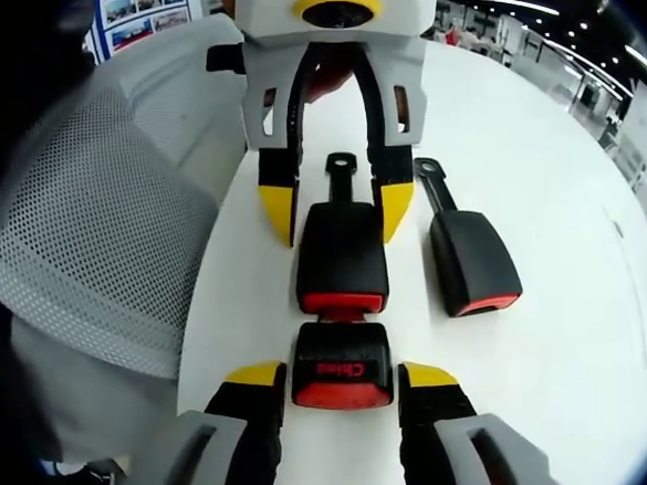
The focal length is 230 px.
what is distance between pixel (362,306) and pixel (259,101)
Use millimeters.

I'd say 129mm.

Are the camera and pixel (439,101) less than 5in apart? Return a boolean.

False

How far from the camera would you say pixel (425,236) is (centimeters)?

It's about 17.3cm away.

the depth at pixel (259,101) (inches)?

Roughly 4.2in from the viewpoint.

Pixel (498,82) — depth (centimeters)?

About 49.2cm.

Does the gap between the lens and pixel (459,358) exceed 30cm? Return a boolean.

False

